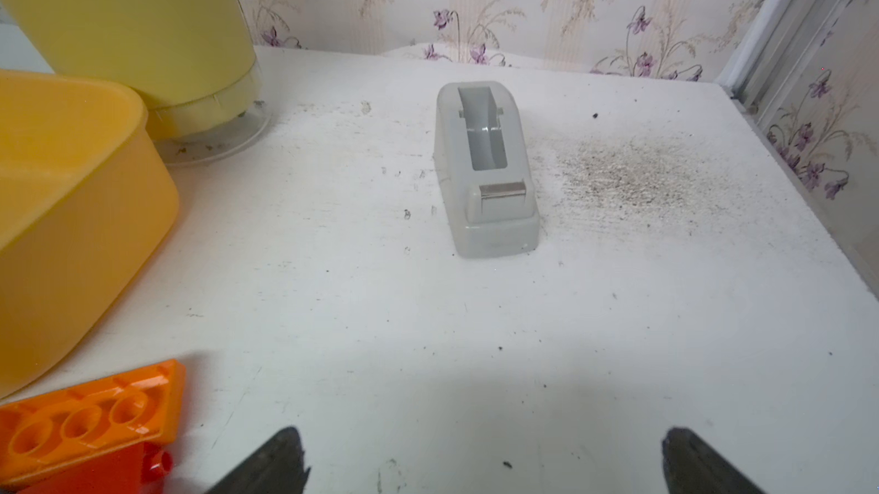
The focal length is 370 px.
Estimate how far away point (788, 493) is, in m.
0.158
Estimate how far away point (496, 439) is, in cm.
16.5
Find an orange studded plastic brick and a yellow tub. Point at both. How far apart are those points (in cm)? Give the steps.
Orange studded plastic brick: at (63, 427), depth ≈ 14.7 cm
Yellow tub: at (59, 188), depth ≈ 15.4 cm
Gap across the image ≈ 9.0 cm
Depth gap = 15.4 − 14.7 = 0.7 cm
Total distance = √(gap across the image² + depth gap²) = √(9.0² + 0.7²) = 9.0 cm
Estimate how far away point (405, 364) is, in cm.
18.5
